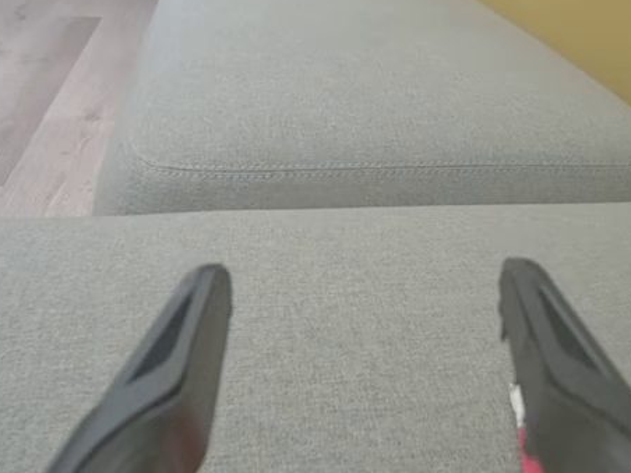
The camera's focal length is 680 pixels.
farther item, point column 472, row 27 vs point column 2, row 254 ... Point column 472, row 27.
point column 228, row 20 vs point column 518, row 209 nearer ... Point column 518, row 209.
point column 263, row 391 range from camera ... 27.6 cm.
point column 239, row 223 camera range ... 41.5 cm.
real distance point column 81, row 346 to point column 239, row 223 ... 13.8 cm.
